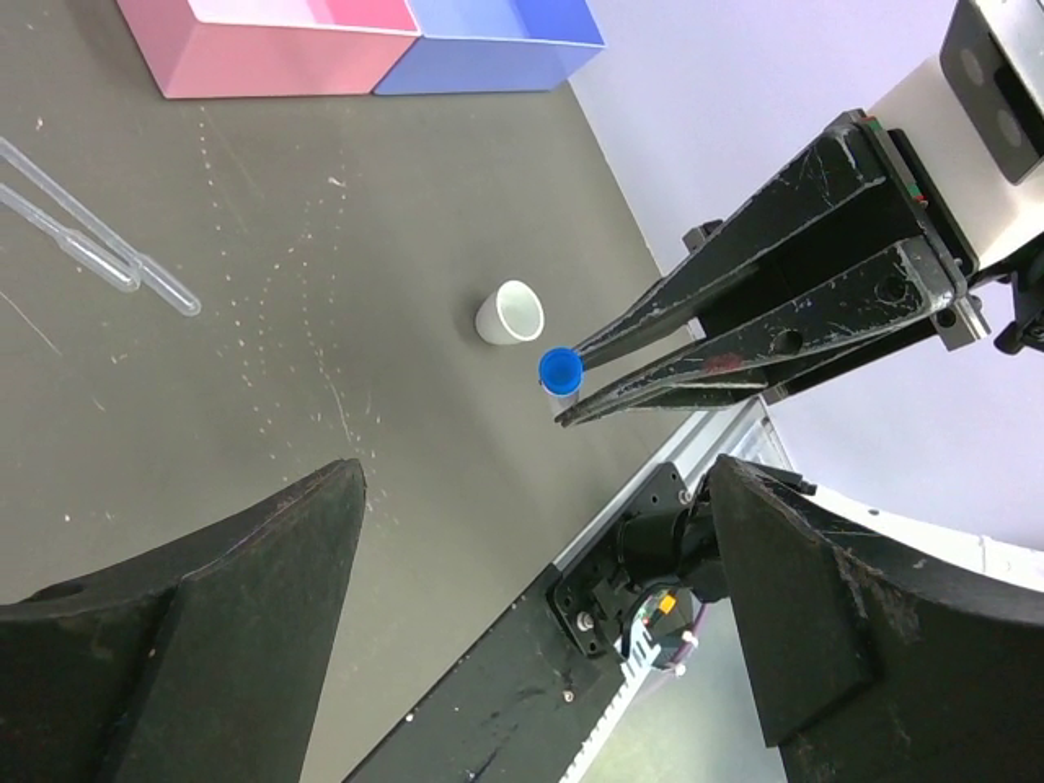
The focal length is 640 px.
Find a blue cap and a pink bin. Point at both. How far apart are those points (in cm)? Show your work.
Blue cap: at (560, 366), depth ≈ 18.6 cm
Pink bin: at (204, 48), depth ≈ 33.1 cm
Gap in the image plane ≈ 25.0 cm
Depth gap = 33.1 - 18.6 = 14.5 cm
Straight-line distance = √(gap in the image plane² + depth gap²) = √(25.0² + 14.5²) = 28.9 cm
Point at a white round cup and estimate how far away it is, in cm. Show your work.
Position in the image: (509, 318)
Edge pixels: (488, 341), (536, 294)
Size in the image = √((536 - 488)² + (341 - 294)²) = 67 px
Real size ≈ 5.1 cm
Distance from the camera = focal length · real size / size in the image = 640 · 5.1 / 67 = 48.7 cm
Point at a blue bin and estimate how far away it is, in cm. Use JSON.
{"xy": [477, 44], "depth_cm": 46.3}
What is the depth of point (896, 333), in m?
0.204
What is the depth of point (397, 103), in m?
0.485
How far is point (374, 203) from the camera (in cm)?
44.8
